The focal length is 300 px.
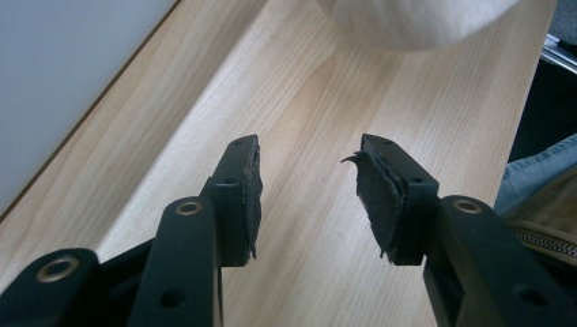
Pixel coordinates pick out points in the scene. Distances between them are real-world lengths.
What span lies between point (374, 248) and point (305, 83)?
0.327 feet

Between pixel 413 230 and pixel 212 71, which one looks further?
pixel 212 71

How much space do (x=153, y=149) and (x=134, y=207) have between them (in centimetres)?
3.1

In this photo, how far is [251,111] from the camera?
166 mm

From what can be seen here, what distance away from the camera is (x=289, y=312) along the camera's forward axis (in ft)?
0.465

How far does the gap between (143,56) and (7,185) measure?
9.1 cm

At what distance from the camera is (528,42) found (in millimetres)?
199

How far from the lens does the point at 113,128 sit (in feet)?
0.511

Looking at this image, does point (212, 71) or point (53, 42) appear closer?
point (53, 42)

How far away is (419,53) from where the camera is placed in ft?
0.616

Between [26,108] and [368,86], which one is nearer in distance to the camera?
[26,108]

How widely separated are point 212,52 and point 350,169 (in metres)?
0.105

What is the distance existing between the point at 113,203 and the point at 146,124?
44 mm

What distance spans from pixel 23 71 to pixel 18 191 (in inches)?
2.38

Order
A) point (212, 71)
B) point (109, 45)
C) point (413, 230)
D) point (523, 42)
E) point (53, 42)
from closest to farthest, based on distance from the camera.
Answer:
point (413, 230) → point (53, 42) → point (109, 45) → point (212, 71) → point (523, 42)

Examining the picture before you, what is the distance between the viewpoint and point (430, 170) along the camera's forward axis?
0.168 m

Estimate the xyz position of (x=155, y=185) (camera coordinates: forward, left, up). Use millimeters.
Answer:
(150, 68, -11)

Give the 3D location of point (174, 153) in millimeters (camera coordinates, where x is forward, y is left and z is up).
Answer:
(156, 60, 6)

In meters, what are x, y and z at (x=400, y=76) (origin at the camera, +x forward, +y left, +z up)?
(0.182, -0.069, 0.054)

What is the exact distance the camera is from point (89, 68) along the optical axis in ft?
0.464

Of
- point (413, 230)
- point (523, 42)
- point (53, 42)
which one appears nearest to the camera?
point (413, 230)

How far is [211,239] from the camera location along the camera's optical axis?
0.208 ft

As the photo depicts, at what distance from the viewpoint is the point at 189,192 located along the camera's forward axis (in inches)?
5.95
